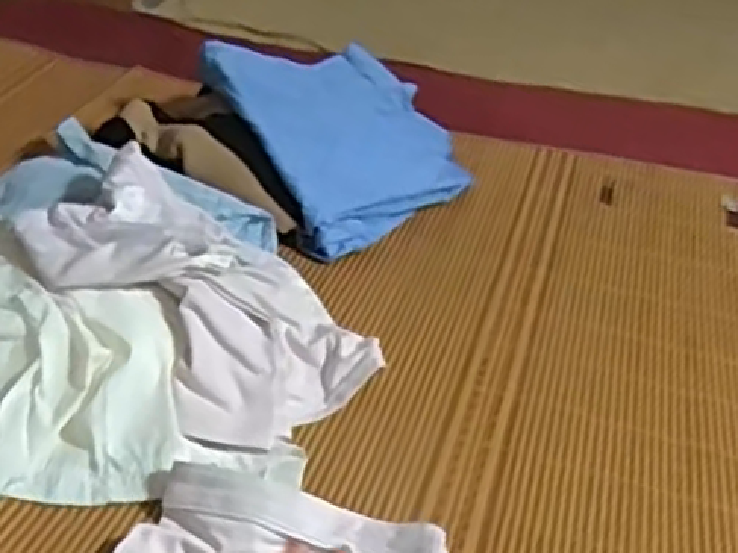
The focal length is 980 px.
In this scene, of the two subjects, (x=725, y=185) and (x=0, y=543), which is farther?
(x=725, y=185)

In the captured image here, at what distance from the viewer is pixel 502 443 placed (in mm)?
732

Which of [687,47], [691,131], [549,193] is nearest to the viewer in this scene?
[549,193]

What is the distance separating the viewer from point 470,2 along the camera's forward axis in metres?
1.708

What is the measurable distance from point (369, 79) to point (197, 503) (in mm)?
644

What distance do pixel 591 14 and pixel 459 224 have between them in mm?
845

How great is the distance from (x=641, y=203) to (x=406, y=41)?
25.08 inches

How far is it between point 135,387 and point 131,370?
0.013 m

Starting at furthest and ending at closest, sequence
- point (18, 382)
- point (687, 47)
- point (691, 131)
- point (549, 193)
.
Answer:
point (687, 47)
point (691, 131)
point (549, 193)
point (18, 382)

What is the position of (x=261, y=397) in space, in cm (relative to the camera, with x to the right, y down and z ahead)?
(-7.8, 8.7, 70.8)

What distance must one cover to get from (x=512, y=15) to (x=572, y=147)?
0.587 meters

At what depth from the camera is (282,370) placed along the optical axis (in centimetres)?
72.7

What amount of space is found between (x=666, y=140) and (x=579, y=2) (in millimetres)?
610

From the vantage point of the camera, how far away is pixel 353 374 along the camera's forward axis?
75.1cm

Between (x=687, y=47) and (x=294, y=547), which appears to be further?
(x=687, y=47)

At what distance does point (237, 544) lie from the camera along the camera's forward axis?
603 millimetres

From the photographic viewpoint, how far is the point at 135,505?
24.98 inches

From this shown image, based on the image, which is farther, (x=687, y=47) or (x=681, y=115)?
(x=687, y=47)

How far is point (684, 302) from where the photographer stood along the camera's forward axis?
0.935 metres

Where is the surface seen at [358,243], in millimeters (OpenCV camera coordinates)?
(-11, -33, 955)

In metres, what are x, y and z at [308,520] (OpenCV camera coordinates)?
(-0.038, 0.153, 0.619)

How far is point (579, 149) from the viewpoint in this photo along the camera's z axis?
1.175 meters

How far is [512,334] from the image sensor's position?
86.3 cm
